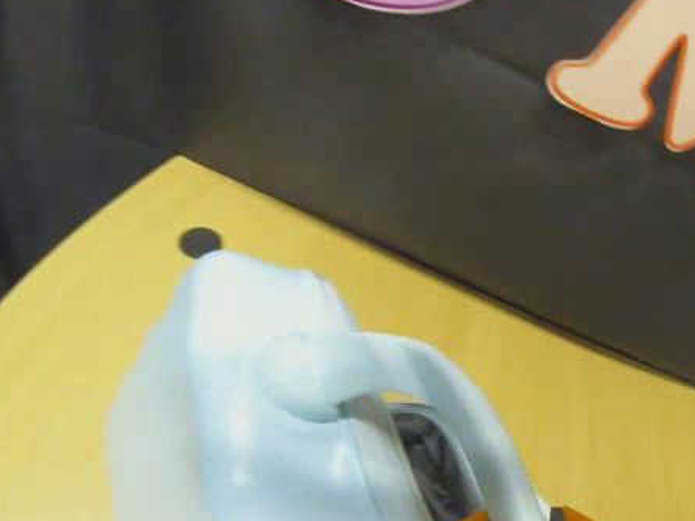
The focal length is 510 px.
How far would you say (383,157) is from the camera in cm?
59.2

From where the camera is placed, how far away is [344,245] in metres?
0.688

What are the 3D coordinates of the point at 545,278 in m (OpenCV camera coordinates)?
(0.258, 0.025, 0.621)

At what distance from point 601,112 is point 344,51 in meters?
0.286

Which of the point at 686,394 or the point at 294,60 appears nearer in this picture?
the point at 294,60

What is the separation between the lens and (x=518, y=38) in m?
0.433

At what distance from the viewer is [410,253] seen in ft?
2.231

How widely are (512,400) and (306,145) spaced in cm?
43.5

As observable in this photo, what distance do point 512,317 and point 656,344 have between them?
0.229 m

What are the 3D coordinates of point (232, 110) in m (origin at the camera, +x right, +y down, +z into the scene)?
(-0.163, -0.218, 0.629)

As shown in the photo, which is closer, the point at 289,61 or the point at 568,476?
the point at 568,476

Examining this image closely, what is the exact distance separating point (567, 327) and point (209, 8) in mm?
696

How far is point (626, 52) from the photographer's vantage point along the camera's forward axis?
15.54 inches

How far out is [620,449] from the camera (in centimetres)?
51.4

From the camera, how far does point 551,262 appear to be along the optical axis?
1.972ft

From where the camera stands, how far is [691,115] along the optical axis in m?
0.406

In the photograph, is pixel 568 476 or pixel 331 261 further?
pixel 331 261

